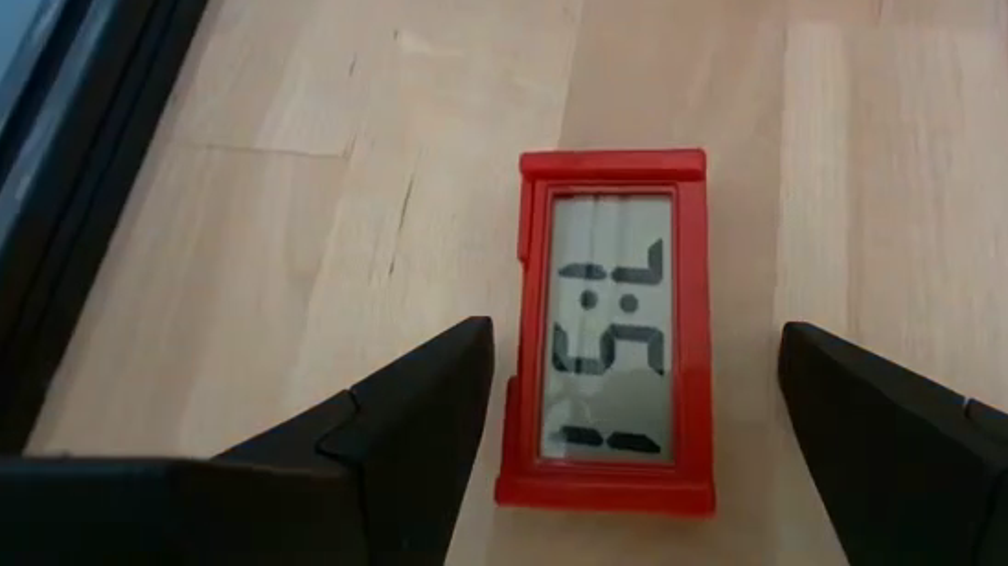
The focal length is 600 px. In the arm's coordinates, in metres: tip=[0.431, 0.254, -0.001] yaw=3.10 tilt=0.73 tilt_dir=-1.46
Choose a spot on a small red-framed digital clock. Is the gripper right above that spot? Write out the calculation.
Small red-framed digital clock: at (607, 407)
Going straight down, the gripper lands at: (634, 345)
Error right in the image ≈ -0.005 m
Error up in the image ≈ -0.011 m
Image right, in the arm's axes = (cos(yaw), sin(yaw)) = (cos(3.10), sin(3.10)) = (-0.999, 0.042)
Image up, in the arm's axes = (-sin(yaw), cos(yaw)) = (-0.042, -0.999)
Move = error right * image right + error up * image up = -0.005 * (-0.999, 0.042) + (-0.011) * (-0.042, -0.999) = (0.005, 0.011) m
Target = tip + move = (0.431, 0.254) + (0.005, 0.011) = (0.436, 0.265) m
Distance to move = sqrt(0.005^2 + 0.011^2) = 0.012 m
Lined up (within 0.02 m)? 0.012 < 0.02, so yes
